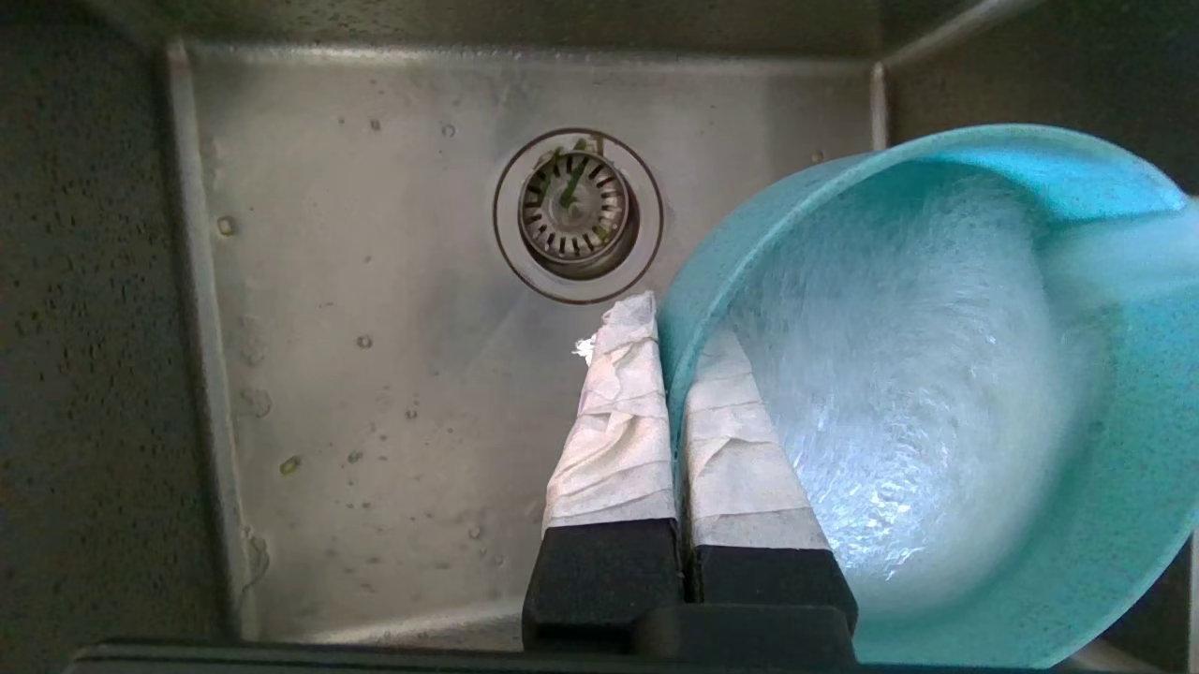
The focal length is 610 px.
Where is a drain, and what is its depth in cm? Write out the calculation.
Position in the image: (576, 230)
Edges: (577, 129), (577, 302)
Apparent size = 302 - 129 = 173 px
Actual size ~ 11.4 cm
Distance = focal length * actual size / apparent size = 610 * 11.4 / 173 = 40.2 cm
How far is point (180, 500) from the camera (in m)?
0.32
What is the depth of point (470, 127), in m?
0.38
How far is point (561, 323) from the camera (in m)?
0.41
